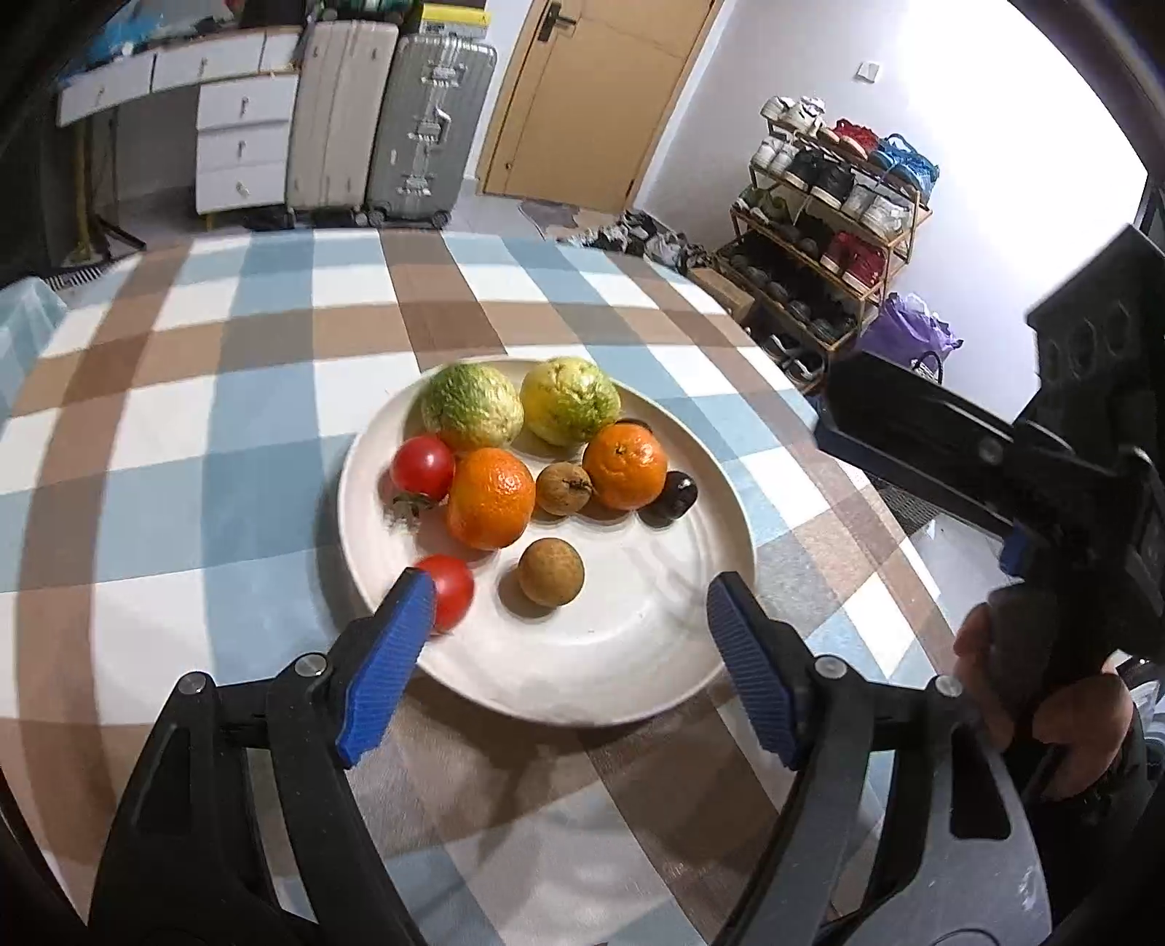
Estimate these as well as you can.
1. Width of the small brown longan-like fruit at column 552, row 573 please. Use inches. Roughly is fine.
1 in
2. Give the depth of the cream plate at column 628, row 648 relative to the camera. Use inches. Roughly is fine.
7 in
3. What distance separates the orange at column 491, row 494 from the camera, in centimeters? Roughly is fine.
17 cm
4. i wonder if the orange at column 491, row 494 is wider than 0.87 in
yes
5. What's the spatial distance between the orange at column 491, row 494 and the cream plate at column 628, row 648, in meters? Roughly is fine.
0.09 m
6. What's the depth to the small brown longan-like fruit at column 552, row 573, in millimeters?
170 mm
